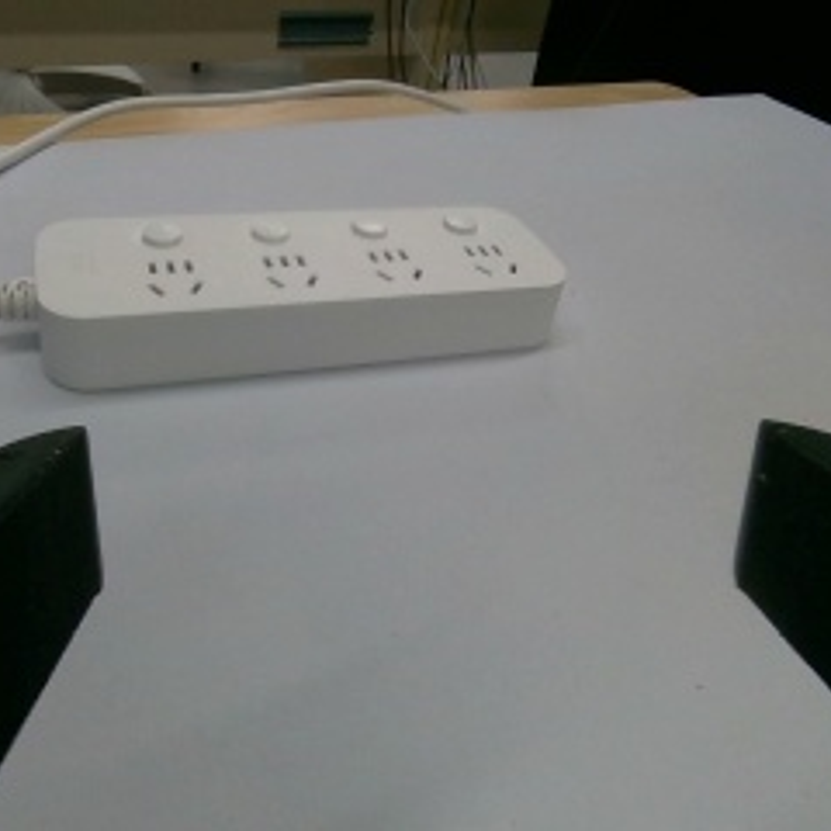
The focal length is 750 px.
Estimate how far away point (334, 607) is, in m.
0.207
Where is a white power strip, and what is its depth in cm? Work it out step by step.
Location: (185, 299)
Edges: (40, 306), (559, 288)
Apparent size = √((559 − 40)² + (306 − 288)²) = 519 px
Actual size ≈ 19.1 cm
Depth = focal length × actual size / apparent size = 750 × 19.1 / 519 = 27.6 cm
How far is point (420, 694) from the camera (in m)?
0.191
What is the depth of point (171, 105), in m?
0.451
